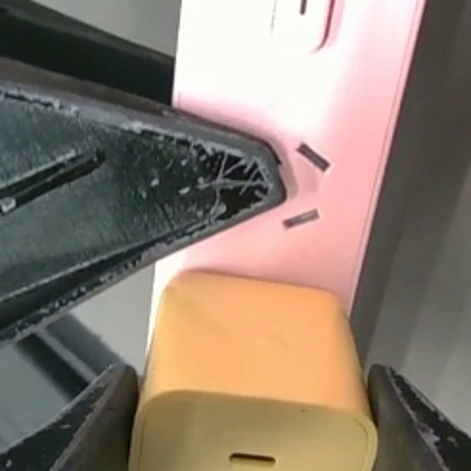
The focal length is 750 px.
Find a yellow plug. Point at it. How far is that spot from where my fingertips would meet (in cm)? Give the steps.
Where the fingertips would meet: at (258, 384), depth ≈ 14.9 cm
Yellow plug: at (253, 427), depth ≈ 12.5 cm
Ahead = object depth - fingertip depth = 12.5 - 14.9 = -2.4 cm
Right of the fingertips ≈ 0.0 cm
Down from the fingertips ≈ 0.4 cm
Straight-line distance = √(ahead² + right² + down²) = √((-2.4)² + 0.0² + 0.4²) = 2.4 cm
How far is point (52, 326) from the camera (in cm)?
34.3
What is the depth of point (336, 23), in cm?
13.7
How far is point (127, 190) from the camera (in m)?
0.145
